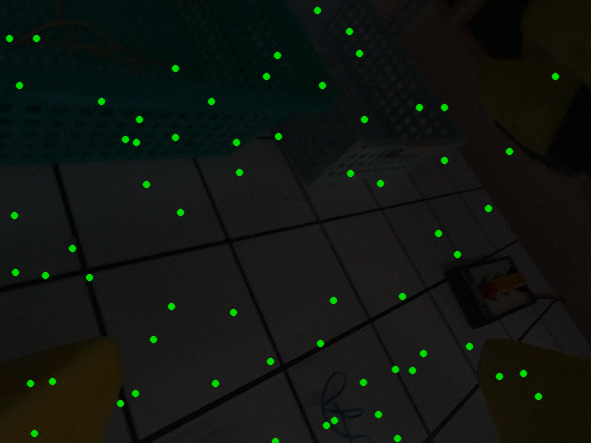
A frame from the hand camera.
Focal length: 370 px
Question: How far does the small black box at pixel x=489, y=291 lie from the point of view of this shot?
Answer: Estimated at 16.0 inches.

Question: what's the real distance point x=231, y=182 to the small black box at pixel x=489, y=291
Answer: Estimated: 12.2 inches.

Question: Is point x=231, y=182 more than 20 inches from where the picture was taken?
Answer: Nope

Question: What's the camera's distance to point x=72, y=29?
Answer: 11.6 inches.

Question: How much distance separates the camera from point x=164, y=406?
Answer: Somewhere near 7.9 inches.

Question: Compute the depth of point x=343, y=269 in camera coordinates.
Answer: Approximately 13.1 inches.

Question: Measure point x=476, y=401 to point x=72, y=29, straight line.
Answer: Looks like 18.9 inches.

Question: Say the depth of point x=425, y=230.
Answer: Close to 17.3 inches.

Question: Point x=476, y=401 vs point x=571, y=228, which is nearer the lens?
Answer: point x=476, y=401

